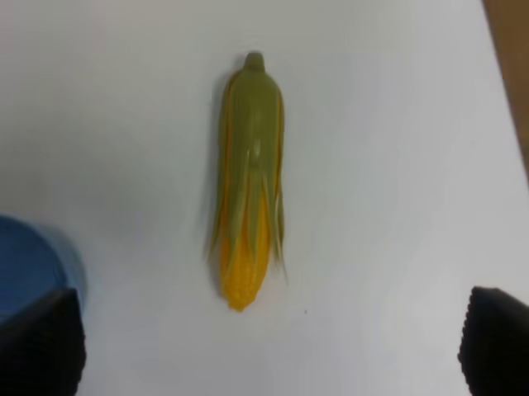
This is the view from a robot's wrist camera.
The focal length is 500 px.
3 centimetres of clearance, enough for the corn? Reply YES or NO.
NO
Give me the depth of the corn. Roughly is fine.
37 centimetres.
